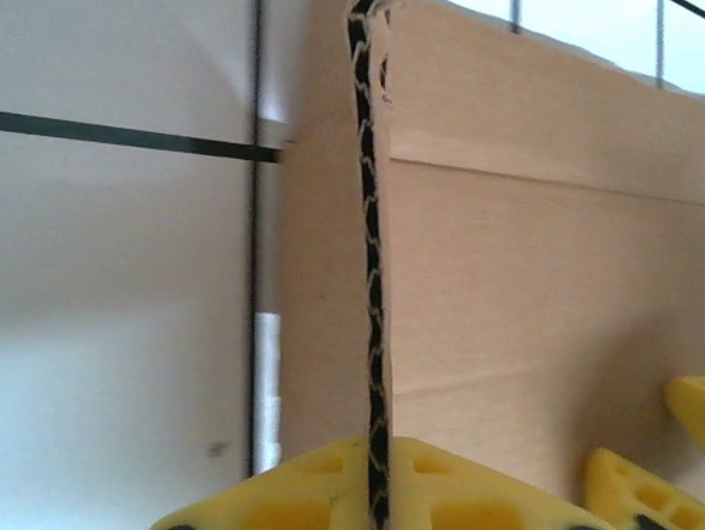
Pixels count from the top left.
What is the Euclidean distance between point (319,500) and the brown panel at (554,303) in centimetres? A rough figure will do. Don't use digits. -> Seventeen centimetres
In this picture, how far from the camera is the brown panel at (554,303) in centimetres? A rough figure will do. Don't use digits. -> Twenty-two centimetres
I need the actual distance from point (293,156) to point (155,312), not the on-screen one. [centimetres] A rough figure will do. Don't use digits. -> Five centimetres
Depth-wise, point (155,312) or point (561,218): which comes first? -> Point (155,312)
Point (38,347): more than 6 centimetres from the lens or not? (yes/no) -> Yes
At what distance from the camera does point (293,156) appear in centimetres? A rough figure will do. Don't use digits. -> Fifteen centimetres
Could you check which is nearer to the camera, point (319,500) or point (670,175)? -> Point (319,500)
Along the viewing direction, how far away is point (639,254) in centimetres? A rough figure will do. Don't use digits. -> Twenty-five centimetres
